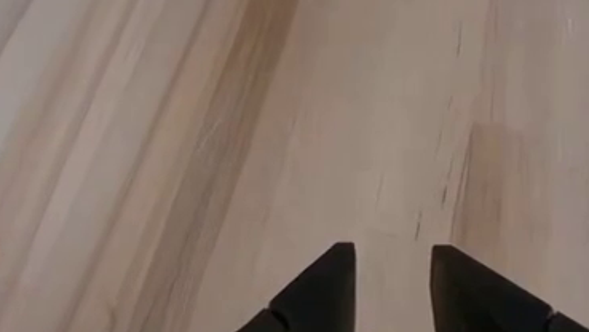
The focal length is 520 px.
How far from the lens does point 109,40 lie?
29.5 centimetres

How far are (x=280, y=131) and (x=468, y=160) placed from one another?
99 mm

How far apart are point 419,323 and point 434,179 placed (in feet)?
0.238

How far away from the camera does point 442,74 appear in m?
0.284

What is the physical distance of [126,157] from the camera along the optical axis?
265 millimetres

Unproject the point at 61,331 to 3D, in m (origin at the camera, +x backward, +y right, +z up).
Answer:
(-0.231, -0.099, -0.071)

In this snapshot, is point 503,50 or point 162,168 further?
point 503,50

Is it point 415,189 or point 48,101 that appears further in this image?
point 48,101

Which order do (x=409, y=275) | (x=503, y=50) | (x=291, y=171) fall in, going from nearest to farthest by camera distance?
(x=409, y=275), (x=291, y=171), (x=503, y=50)

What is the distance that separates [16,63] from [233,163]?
13.0 cm

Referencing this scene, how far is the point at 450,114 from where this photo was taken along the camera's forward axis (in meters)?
0.273

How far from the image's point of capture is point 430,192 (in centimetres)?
25.4

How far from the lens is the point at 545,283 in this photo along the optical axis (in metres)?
0.232

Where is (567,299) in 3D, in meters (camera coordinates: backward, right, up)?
(-0.229, 0.129, -0.063)

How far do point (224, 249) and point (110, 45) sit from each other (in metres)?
0.133

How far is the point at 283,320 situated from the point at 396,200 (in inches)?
7.43

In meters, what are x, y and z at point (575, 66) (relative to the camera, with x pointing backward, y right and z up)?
(-0.285, 0.163, 0.058)

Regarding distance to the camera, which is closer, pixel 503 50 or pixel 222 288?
pixel 222 288

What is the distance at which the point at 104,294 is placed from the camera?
23.7 centimetres

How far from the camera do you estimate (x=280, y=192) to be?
0.256m

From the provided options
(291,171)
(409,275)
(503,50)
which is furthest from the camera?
(503,50)

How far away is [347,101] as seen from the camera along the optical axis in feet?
0.909

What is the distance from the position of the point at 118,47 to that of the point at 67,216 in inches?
3.84
